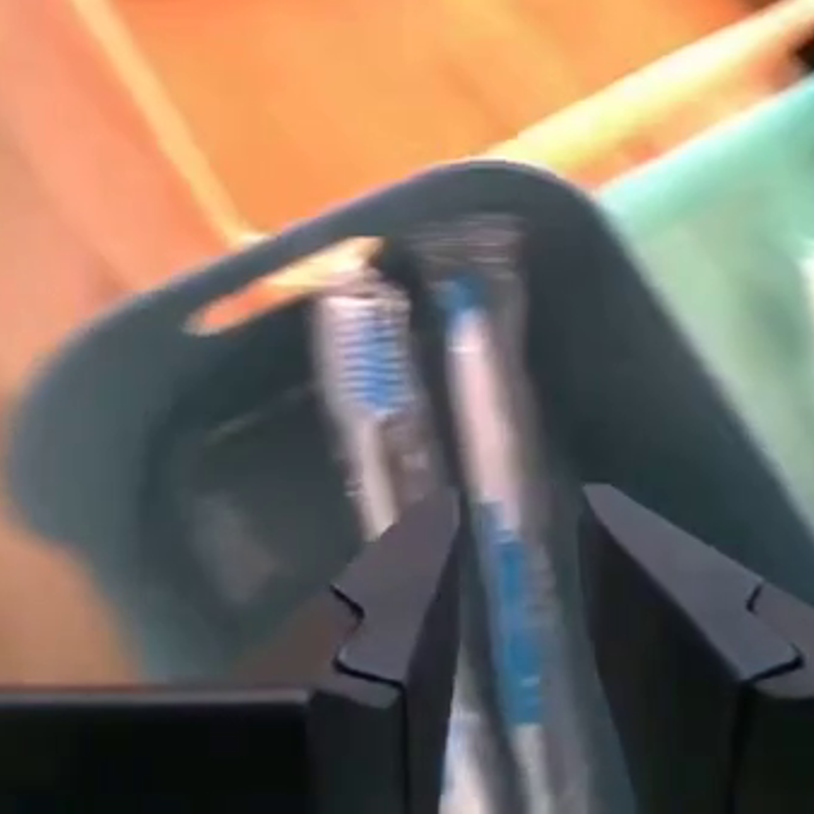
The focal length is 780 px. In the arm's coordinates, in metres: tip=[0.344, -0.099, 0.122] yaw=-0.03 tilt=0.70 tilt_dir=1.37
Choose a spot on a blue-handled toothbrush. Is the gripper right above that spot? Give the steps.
Blue-handled toothbrush: at (502, 552)
Where the gripper would land: (429, 580)
Offset right in the picture ≈ 0.014 m
Offset up in the picture ≈ 0.003 m
Picture right, in the arm's axes = (cos(yaw), sin(yaw)) = (cos(-0.03), sin(-0.03)) = (1.000, -0.030)
Picture up, in the arm's axes = (-sin(yaw), cos(yaw)) = (0.030, 1.000)
Move = offset right × picture right + offset up × picture up = 0.014 × (1.000, -0.030) + 0.003 × (0.030, 1.000) = (0.014, 0.003) m
New position = tip + move = (0.344, -0.099) + (0.014, 0.003) = (0.358, -0.096) m
Length of the move = √(0.014² + 0.003²) = 0.014 m
Lined up (within 0.02 m)? 0.014 < 0.02, so yes
